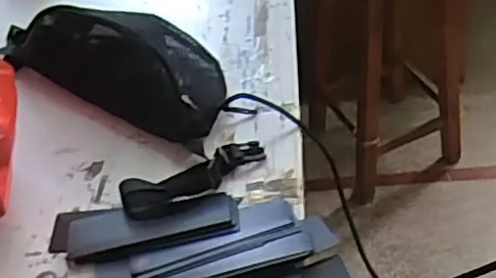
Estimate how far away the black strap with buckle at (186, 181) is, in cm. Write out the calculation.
Opposite edges: (122, 204), (266, 155)
Real size: about 14.8 cm
Size in pixels = sqrt((266 - 122)^2 + (204 - 155)^2) = 152 px
Focal length: about 640 px
Distance = focal length * real size / size in pixels = 640 * 14.8 / 152 = 62.3 cm
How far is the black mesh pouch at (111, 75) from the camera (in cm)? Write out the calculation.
Opposite edges: (12, 25), (213, 124)
Real size: about 26.2 cm
Size in pixels = sqrt((213 - 12)^2 + (124 - 25)^2) = 224 px
Distance = focal length * real size / size in pixels = 640 * 26.2 / 224 = 74.9 cm
